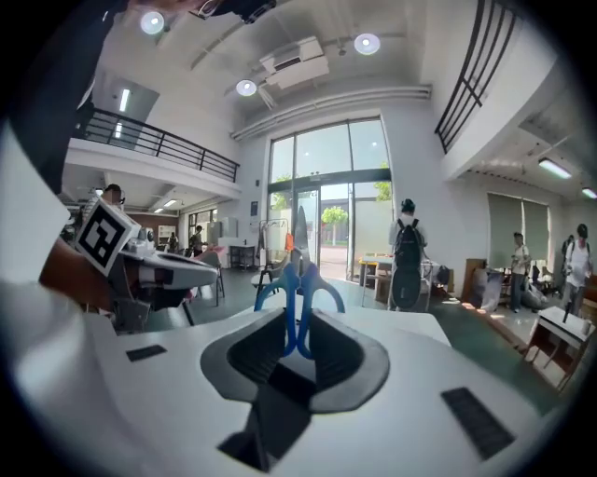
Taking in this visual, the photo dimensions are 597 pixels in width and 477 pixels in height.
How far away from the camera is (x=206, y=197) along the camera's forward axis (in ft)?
16.517

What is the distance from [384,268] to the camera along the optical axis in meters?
2.398

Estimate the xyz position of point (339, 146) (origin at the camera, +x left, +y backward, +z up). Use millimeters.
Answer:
(-1083, -3465, 2610)

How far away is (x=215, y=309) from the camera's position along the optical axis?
6.576ft

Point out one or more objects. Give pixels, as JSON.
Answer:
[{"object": "scissors", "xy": [299, 299]}]

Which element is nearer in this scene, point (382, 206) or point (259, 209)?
point (382, 206)

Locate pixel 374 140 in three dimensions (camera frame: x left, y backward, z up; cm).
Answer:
(-198.3, -306.3, 267.0)

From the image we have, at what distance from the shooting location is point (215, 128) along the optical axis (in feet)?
11.546

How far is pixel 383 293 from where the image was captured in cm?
218.0

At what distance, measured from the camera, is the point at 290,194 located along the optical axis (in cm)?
404.7

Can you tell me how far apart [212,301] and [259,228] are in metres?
2.536

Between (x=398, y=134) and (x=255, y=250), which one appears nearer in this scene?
(x=398, y=134)

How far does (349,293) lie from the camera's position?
106.35 inches

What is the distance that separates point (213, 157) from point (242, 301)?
14.153ft

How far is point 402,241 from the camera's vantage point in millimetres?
1418

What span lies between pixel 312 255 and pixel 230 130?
5.214m

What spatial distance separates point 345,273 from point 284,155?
160.41 inches
